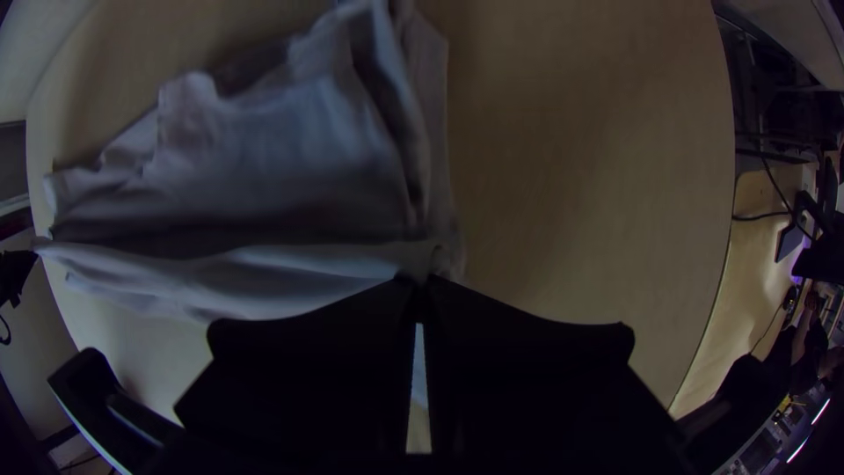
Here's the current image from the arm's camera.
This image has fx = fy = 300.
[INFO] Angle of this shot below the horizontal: 71°
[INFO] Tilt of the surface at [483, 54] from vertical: 90°
